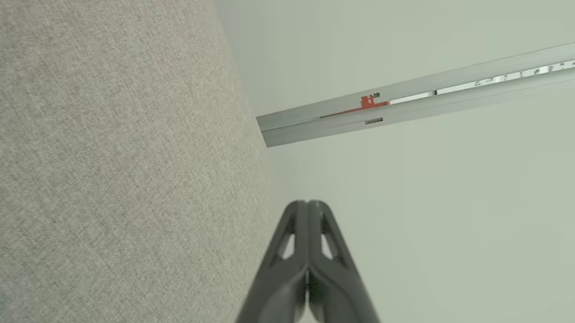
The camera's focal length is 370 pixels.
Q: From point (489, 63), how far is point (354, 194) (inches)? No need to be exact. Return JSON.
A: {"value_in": 14}
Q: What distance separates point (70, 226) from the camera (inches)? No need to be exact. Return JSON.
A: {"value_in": 7}
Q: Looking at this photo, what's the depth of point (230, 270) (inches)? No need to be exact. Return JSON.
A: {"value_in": 11}
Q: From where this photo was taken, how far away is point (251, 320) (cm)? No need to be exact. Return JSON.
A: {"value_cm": 6}
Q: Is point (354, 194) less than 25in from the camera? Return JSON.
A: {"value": false}
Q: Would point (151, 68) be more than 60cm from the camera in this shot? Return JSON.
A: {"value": false}
